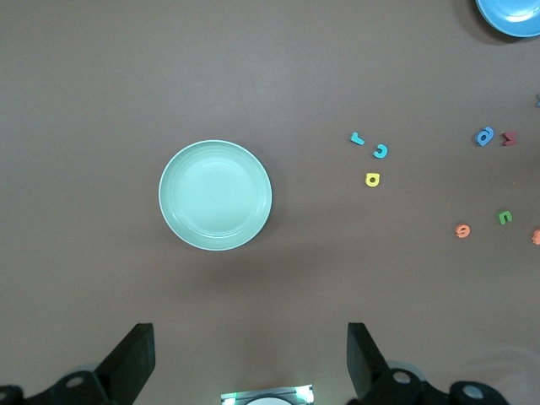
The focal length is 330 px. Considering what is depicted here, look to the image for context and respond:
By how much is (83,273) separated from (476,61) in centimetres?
82.3

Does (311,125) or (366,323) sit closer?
(311,125)

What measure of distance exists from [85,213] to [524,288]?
2.909ft

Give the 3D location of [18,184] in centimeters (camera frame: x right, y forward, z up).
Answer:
(-45.5, 57.9, 3.9)

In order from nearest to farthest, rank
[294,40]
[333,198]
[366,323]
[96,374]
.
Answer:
[96,374] → [294,40] → [333,198] → [366,323]

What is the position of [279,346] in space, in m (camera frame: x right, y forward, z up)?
(0.015, 0.670, -0.288)

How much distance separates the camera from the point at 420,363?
2.288 ft

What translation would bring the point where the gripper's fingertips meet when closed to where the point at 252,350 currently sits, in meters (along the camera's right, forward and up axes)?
(-0.031, 0.504, -0.234)

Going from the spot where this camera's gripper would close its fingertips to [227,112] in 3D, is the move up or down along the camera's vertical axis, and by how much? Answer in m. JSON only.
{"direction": "up", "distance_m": 0.227}

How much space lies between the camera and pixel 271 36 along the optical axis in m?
0.555

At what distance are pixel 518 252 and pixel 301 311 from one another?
18.03 inches

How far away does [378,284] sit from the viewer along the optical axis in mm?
656

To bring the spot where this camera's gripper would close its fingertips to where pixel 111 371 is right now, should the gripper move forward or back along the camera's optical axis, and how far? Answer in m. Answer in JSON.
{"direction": "back", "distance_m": 0.051}

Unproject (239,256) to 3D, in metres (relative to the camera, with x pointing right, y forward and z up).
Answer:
(-0.064, 0.627, -0.096)

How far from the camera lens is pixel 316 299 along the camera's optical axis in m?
0.655

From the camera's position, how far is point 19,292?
617 mm

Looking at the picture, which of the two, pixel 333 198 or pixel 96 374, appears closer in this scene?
pixel 96 374

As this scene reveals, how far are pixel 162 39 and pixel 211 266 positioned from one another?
1.347 feet

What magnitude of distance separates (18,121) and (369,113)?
612mm

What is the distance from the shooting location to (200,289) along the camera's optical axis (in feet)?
2.088

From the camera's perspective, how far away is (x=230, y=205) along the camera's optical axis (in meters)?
0.601

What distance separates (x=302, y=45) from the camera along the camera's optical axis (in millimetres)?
561

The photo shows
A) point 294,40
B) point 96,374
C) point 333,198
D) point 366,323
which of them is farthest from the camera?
point 366,323

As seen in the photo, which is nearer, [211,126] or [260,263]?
[211,126]

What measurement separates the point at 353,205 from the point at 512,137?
325mm

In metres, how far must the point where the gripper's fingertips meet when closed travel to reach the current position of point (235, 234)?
0.444

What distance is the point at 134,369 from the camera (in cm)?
12.9
